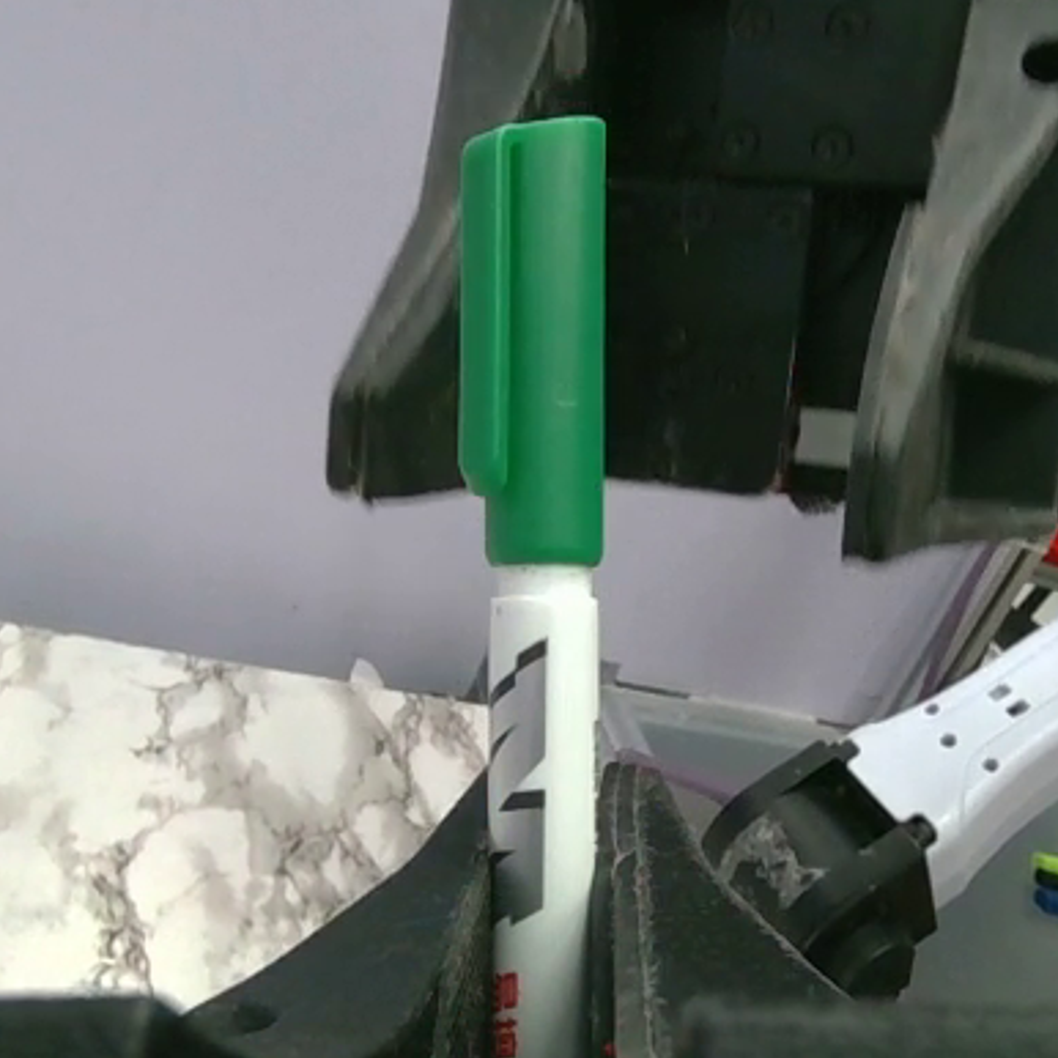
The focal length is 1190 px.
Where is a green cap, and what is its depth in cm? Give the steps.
Position in the image: (535, 163)
Opposite edges: (529, 563), (534, 125)
Apparent size = sqrt((534 - 529)^2 + (563 - 125)^2) = 438 px
Actual size: about 3.9 cm
Depth = focal length * actual size / apparent size = 1190 * 3.9 / 438 = 10.6 cm
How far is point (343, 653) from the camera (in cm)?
70.4
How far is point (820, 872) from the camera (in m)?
0.435
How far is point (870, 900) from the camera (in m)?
0.426
